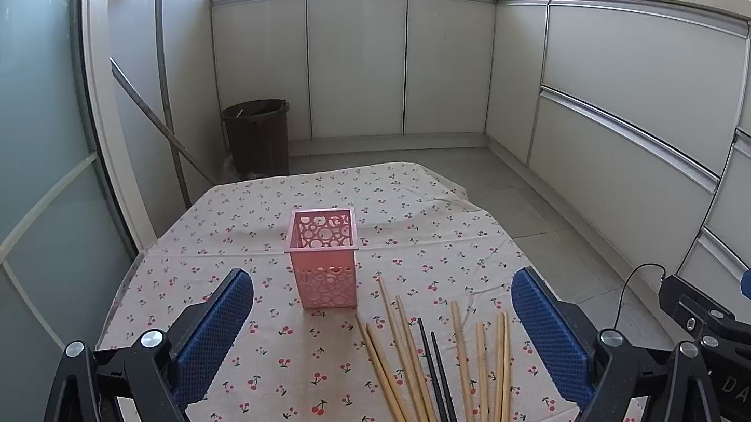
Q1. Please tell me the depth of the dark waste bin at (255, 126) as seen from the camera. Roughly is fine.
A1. About 1008mm.

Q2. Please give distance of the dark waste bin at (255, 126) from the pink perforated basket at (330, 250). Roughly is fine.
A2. About 827mm.

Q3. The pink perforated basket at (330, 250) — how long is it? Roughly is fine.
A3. About 121mm.

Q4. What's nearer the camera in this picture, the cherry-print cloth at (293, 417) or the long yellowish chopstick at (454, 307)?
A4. The cherry-print cloth.

